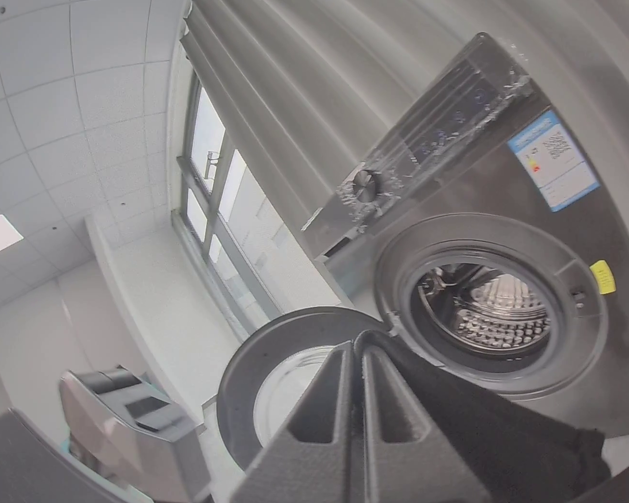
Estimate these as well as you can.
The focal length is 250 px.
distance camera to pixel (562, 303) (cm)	26.0
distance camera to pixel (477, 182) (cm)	28.0
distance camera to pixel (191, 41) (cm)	143.1
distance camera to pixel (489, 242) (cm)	31.4
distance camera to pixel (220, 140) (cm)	212.7
